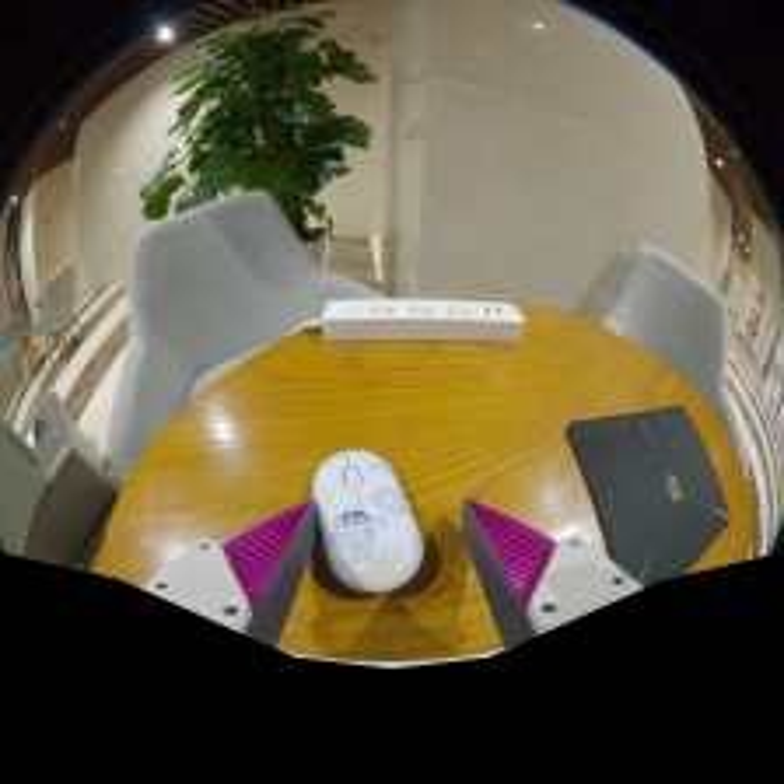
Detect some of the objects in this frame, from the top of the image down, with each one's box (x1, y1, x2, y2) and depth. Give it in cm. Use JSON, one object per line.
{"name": "gray chair", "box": [108, 192, 382, 476], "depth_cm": 70.6}
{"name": "white power strip", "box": [322, 298, 525, 343], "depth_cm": 32.5}

